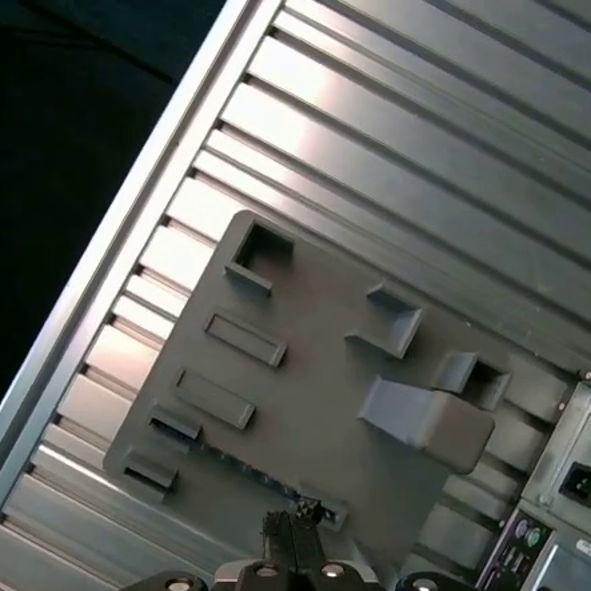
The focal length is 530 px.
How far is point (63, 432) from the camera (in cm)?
37.0
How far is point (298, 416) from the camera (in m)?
0.365
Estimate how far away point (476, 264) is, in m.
0.379
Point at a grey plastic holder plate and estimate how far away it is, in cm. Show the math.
Pixel: (240, 426)
Edges: (171, 335), (442, 483)
Apparent size = sqrt((442 - 171)**2 + (483 - 335)**2) = 309 px
Physical size ~ 21.6 cm
Distance from the camera = focal length * physical size / apparent size = 530 * 21.6 / 309 = 37.0 cm
